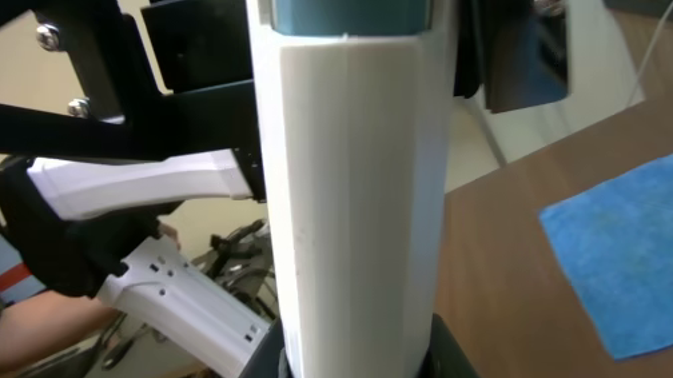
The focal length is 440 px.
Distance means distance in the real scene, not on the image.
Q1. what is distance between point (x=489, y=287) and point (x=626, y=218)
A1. 20.6 centimetres

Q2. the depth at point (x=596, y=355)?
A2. 44.6 centimetres

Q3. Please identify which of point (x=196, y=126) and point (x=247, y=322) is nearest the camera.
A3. point (x=196, y=126)

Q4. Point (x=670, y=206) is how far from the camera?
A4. 54.4 centimetres

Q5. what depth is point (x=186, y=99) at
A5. 14.4 centimetres

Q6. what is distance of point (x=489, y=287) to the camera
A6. 61.8 centimetres

